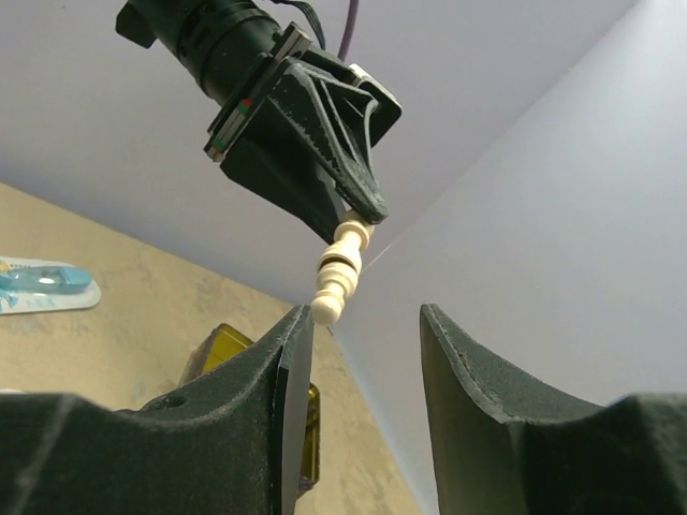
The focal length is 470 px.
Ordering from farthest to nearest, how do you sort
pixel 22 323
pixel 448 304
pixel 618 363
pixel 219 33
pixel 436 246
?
pixel 436 246 > pixel 448 304 > pixel 618 363 > pixel 22 323 > pixel 219 33

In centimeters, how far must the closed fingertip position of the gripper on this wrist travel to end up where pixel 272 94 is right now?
12.7

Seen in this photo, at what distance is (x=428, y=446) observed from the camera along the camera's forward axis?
0.756 m

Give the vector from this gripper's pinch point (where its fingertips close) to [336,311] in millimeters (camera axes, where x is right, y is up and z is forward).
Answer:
(-9, -2, 20)

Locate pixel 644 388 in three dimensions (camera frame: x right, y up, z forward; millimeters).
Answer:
(395, -173, 582)

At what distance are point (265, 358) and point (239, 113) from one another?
0.169 metres

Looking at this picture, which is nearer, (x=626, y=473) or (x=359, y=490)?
(x=626, y=473)

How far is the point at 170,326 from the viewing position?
0.619m

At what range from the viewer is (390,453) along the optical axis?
0.768 metres

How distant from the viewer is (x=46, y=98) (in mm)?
585

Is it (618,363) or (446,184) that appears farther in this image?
(446,184)

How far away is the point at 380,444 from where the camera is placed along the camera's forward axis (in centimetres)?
77.0

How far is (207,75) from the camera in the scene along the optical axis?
0.268m

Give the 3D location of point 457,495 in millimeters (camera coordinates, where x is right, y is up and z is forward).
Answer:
(21, -44, 84)

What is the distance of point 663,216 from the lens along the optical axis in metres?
0.643

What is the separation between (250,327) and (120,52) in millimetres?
422

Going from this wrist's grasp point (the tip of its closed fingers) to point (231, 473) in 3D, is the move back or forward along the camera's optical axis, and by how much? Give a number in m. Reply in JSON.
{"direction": "back", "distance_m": 0.085}

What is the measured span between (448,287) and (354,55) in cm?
42.5

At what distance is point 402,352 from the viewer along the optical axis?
2.836ft

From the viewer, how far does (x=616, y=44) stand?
0.798 m

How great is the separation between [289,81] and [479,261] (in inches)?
26.47

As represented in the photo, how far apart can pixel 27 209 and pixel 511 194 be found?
738 millimetres

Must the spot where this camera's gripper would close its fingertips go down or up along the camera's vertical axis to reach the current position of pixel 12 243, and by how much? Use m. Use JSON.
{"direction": "up", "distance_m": 0.034}

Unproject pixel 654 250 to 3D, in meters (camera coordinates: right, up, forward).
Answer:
(0.443, 0.010, 0.636)

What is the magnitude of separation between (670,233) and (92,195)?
32.21 inches

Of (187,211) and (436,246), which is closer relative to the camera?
(187,211)

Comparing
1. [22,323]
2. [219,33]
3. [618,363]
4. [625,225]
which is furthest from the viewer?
[625,225]
